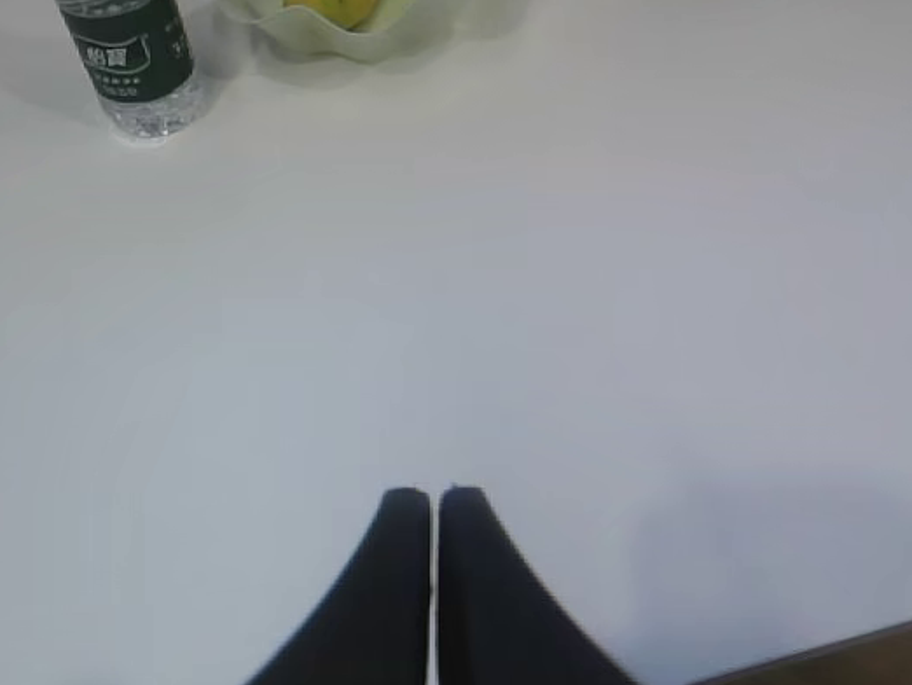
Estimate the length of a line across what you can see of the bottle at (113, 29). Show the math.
Actual size ~ 5.6 cm
Opposite edges: (75, 42), (176, 9)
Apparent size = sqrt((176 - 75)**2 + (42 - 9)**2) = 106 px
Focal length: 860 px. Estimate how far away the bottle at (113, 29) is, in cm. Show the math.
Distance = focal length * actual size / apparent size = 860 * 5.6 / 106 = 45.4 cm
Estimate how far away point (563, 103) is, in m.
0.501
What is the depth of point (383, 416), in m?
0.382
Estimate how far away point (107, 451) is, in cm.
38.2
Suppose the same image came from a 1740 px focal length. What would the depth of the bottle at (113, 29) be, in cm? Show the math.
Distance = focal length * actual size / apparent size = 1740 * 5.6 / 106 = 91.9 cm
